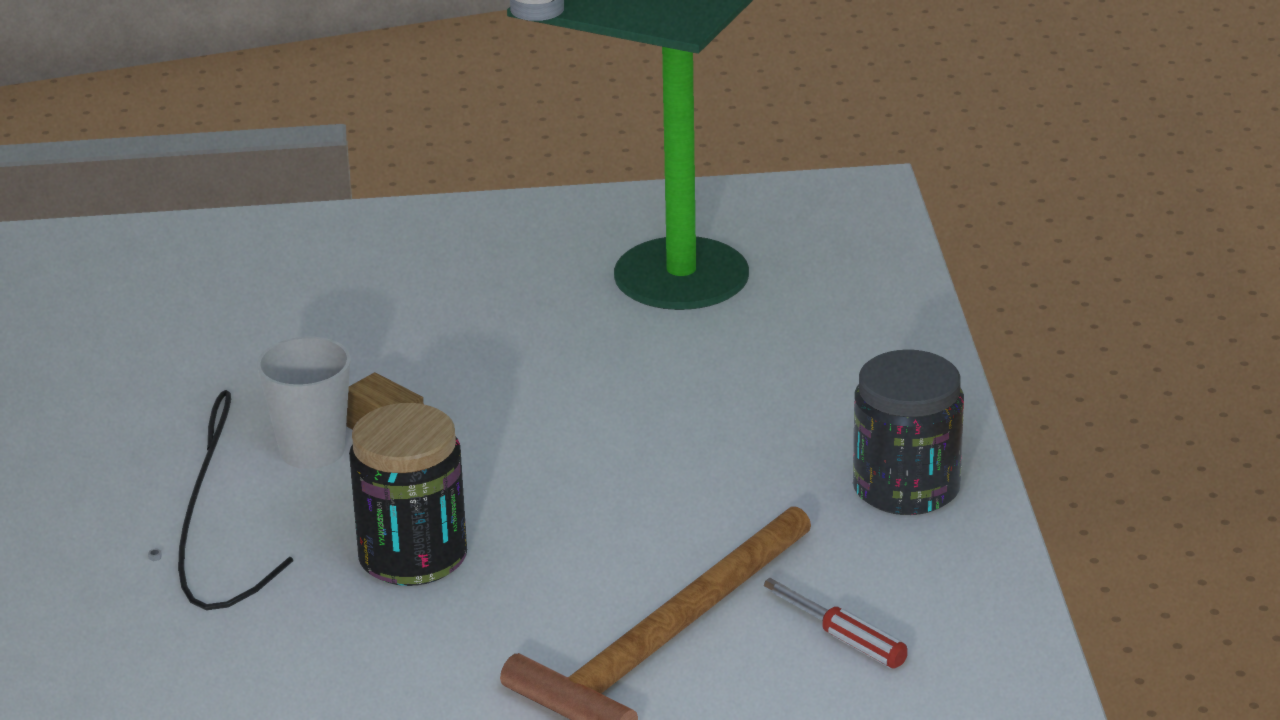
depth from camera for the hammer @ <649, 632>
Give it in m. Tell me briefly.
The camera sees the hammer @ <649, 632> at a depth of 2.26 m.
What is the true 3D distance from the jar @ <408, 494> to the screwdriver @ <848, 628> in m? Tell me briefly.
The direct distance between the jar @ <408, 494> and the screwdriver @ <848, 628> works out to 0.35 m.
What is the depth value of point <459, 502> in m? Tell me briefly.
The depth of point <459, 502> is 2.34 m.
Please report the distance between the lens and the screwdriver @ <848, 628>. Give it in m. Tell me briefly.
The camera is separated from the screwdriver @ <848, 628> by 2.27 m.
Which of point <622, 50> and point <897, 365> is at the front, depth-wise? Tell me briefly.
Between point <622, 50> and point <897, 365>, the one closer to the camera is point <897, 365>.
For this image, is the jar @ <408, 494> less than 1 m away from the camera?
No
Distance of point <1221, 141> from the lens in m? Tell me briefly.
From the lens, point <1221, 141> is about 4.38 m away.
